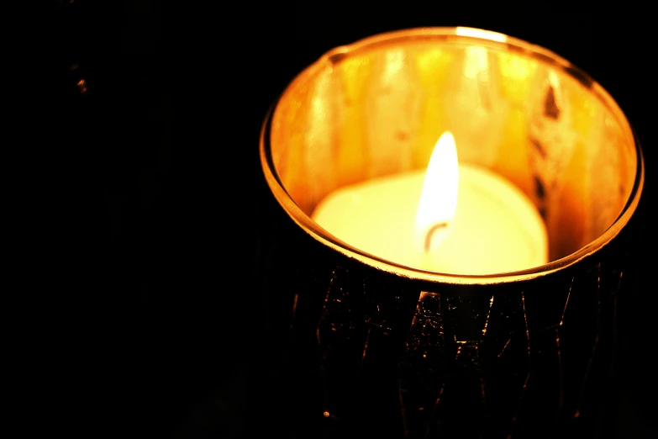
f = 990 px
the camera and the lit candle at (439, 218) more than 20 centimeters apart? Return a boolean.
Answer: false
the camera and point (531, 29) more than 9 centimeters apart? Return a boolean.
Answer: true
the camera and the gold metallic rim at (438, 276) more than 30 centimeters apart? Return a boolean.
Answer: false
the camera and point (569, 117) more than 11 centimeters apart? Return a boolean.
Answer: true
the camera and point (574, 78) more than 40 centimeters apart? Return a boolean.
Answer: false
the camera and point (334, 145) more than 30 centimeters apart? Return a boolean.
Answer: false
